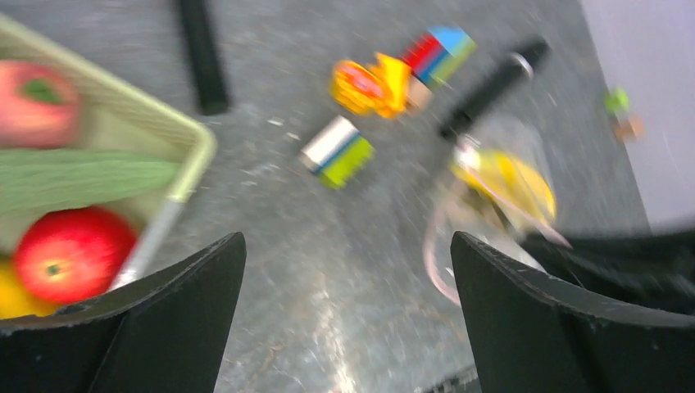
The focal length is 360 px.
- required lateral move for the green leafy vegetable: Left.
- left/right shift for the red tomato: Left: 202 mm.
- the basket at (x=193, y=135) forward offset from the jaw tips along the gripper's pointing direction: 152 mm.
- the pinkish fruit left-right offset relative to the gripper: Left: 237 mm.
